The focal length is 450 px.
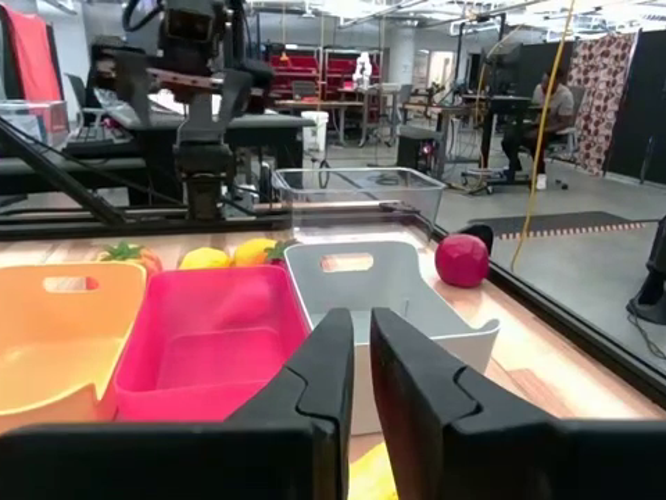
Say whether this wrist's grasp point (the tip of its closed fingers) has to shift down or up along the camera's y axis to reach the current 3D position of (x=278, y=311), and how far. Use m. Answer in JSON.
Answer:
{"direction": "down", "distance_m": 0.041}

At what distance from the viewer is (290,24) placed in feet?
15.063

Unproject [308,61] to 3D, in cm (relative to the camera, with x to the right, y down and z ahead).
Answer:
(-25.4, -194.0, 465.6)

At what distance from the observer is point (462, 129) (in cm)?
510.7

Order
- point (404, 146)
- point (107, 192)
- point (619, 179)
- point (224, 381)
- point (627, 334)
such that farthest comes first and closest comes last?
point (619, 179) → point (404, 146) → point (627, 334) → point (107, 192) → point (224, 381)

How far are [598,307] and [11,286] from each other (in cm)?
269.0

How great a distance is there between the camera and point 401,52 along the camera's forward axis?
16.027 ft

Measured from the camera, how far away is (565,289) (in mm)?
2638

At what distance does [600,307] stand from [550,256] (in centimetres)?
75.2

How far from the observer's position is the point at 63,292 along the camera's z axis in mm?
388

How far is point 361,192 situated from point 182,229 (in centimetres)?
30.5

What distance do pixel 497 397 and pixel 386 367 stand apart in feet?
0.078

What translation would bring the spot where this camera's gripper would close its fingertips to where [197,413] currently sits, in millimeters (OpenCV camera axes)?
(-87, 77, 154)

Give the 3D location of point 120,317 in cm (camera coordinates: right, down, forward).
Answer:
(-19.4, 6.1, 40.3)

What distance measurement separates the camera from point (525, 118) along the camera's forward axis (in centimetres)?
459.6

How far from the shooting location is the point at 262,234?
732 millimetres

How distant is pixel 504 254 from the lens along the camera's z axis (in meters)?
3.068

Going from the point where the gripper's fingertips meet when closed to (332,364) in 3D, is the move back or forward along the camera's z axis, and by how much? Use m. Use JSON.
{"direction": "back", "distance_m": 0.035}

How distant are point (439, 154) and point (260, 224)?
4.209m

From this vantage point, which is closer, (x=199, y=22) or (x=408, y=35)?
(x=199, y=22)

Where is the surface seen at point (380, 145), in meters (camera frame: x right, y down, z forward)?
(0.515, -1.135, 4.925)

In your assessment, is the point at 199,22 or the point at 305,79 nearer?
the point at 199,22

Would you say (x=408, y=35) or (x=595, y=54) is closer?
(x=408, y=35)

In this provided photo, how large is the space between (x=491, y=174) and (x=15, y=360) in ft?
15.824

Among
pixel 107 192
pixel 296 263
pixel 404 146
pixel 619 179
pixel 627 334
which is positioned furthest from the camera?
pixel 619 179

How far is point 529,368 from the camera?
0.411m

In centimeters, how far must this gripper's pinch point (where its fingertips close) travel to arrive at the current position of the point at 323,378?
4.1
